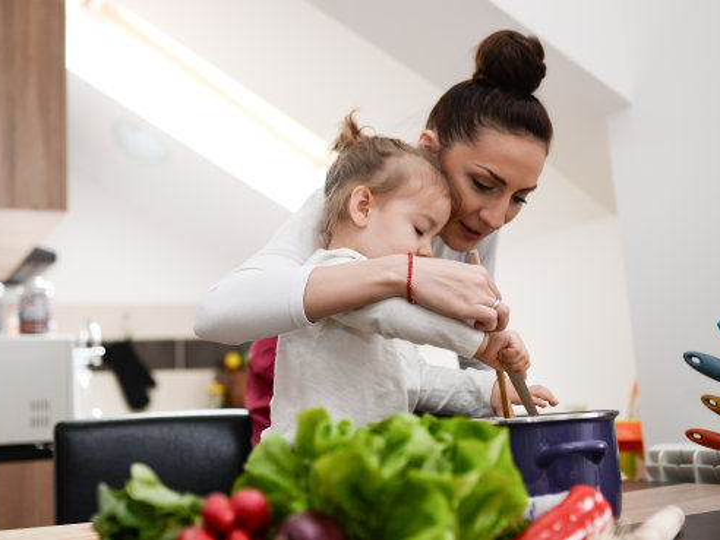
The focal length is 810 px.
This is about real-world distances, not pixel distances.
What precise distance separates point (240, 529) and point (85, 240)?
520cm

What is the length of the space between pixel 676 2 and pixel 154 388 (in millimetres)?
4280

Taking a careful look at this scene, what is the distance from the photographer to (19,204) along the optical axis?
2295mm

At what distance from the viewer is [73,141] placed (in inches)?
191

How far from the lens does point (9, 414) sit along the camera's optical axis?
2.34 meters

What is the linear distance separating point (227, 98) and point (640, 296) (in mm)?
2980

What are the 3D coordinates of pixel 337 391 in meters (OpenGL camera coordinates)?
(-0.02, -0.12, -0.81)

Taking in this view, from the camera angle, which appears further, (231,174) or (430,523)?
(231,174)

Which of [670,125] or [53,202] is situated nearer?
[670,125]

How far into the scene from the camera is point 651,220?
164 centimetres

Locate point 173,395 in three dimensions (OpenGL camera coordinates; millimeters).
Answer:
(-1213, -818, -5256)

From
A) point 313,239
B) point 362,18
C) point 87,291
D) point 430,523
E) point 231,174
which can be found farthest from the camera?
point 87,291

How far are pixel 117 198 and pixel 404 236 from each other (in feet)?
15.4

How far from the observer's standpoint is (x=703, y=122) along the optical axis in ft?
5.02

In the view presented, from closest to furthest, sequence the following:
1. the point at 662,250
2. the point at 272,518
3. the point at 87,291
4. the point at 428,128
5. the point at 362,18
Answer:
the point at 272,518, the point at 428,128, the point at 662,250, the point at 362,18, the point at 87,291

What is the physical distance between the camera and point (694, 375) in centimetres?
155

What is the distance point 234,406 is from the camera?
520 centimetres

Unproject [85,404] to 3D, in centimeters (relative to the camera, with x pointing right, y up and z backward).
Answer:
(-166, -82, -489)

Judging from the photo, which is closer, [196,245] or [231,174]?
[231,174]

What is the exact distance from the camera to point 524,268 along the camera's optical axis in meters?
2.82

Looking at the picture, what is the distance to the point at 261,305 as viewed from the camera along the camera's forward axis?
0.79 metres

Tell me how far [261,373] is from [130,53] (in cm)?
331

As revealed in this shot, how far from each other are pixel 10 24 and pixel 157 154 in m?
2.23
